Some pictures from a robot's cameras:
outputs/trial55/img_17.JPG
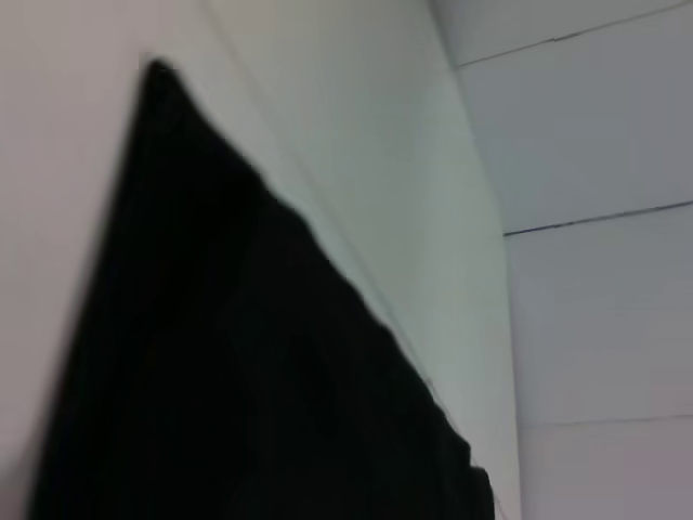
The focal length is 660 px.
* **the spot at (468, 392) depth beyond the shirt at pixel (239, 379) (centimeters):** 47.6
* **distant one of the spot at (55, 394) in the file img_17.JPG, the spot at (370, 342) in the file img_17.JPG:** spot at (370, 342) in the file img_17.JPG
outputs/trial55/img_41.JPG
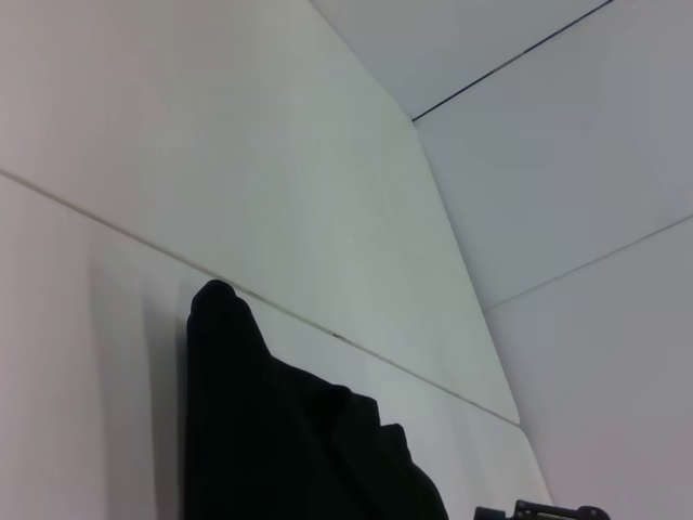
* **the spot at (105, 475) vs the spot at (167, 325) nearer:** spot at (105, 475)
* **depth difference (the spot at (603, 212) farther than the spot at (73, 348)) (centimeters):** 62.6
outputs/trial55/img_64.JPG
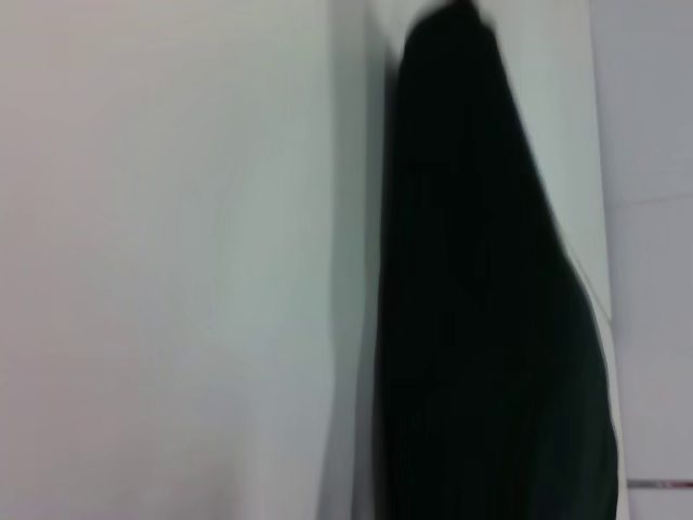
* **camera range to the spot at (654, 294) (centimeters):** 89.1
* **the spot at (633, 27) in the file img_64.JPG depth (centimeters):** 105.2
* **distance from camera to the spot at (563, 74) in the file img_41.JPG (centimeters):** 104.5
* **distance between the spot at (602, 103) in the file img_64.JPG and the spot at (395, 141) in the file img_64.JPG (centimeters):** 82.8
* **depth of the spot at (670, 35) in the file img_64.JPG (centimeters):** 101.1
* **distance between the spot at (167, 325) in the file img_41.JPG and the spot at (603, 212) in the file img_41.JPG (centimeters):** 74.0
